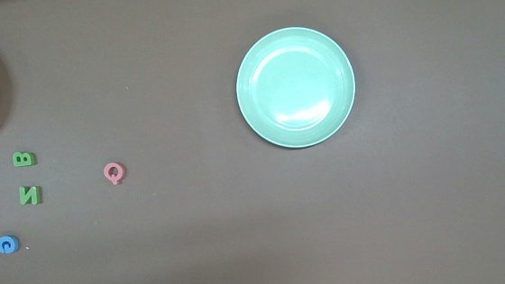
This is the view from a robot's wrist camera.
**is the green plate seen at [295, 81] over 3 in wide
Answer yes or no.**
yes

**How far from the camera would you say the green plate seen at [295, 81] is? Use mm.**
599 mm

